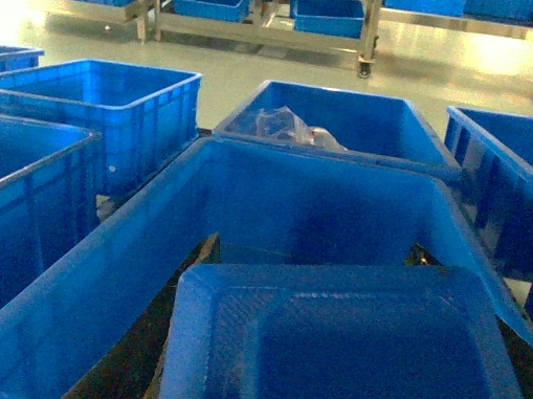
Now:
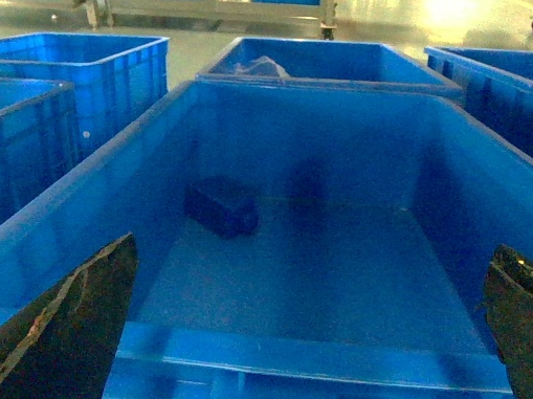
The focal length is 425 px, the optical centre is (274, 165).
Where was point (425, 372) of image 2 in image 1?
out of view
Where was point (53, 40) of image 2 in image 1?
[98, 66]
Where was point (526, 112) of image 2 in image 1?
[525, 198]
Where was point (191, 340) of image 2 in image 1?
out of view
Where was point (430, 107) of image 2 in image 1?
[426, 188]
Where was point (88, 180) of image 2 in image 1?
[88, 258]
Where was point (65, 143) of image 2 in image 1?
[88, 186]
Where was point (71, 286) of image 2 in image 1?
on the gripper
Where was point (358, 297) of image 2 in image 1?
hidden
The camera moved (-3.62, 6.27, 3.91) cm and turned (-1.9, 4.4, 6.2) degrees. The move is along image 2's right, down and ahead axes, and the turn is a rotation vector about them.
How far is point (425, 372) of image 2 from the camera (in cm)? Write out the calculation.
Match in image 1: out of view, so can't triangulate
Estimated depth ~ 13.9 cm
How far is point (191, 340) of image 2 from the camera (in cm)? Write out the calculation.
Match in image 1: out of view, so can't triangulate
Estimated depth ~ 14.4 cm
